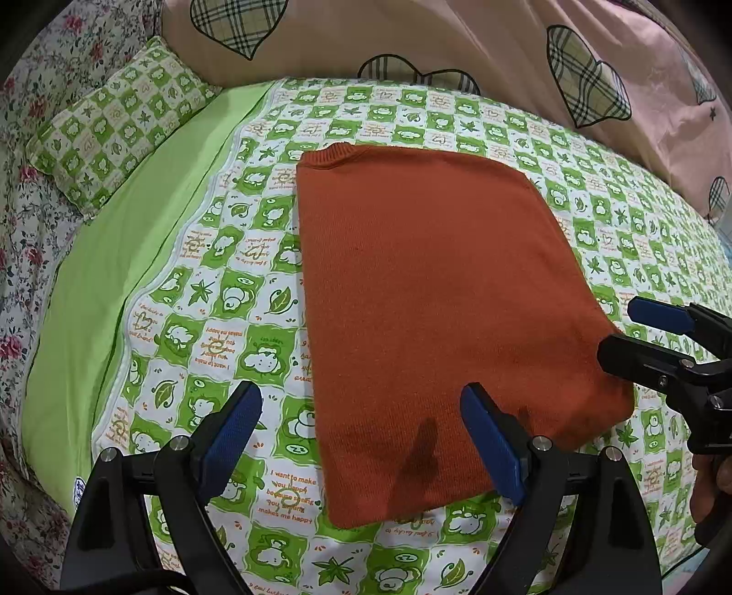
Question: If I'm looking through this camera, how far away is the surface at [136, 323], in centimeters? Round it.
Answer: The camera is separated from the surface at [136, 323] by 20 cm.

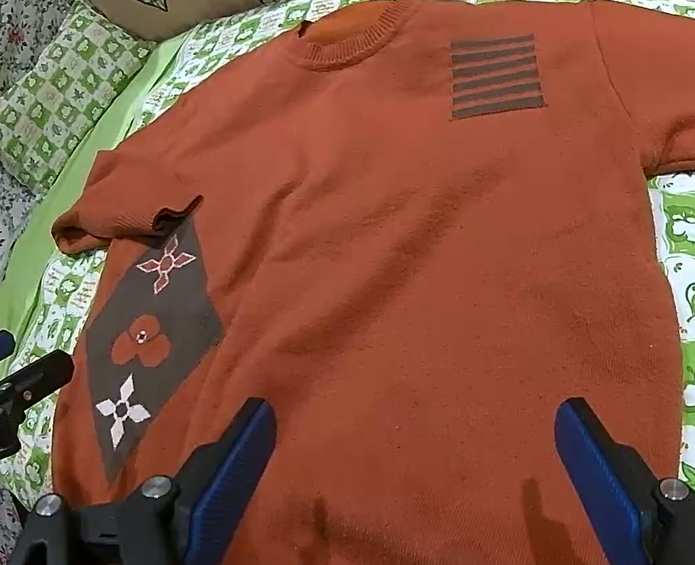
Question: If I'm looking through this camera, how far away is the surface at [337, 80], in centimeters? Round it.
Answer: The camera is separated from the surface at [337, 80] by 33 cm.

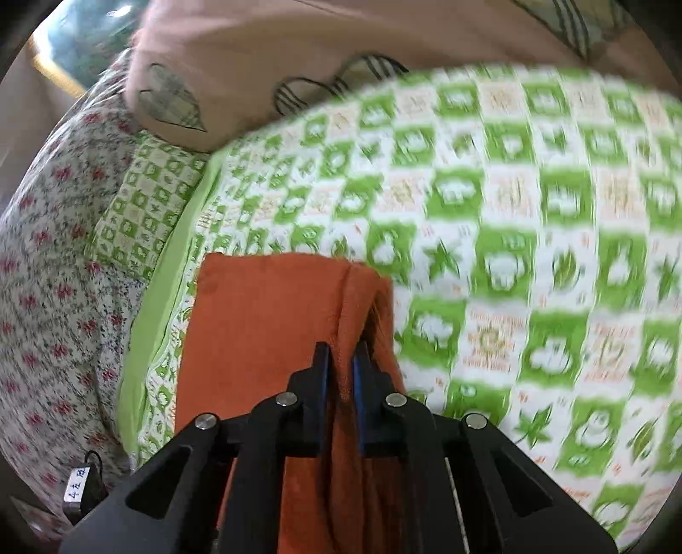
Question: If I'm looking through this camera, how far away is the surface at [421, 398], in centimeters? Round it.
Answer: The camera is separated from the surface at [421, 398] by 14 cm.

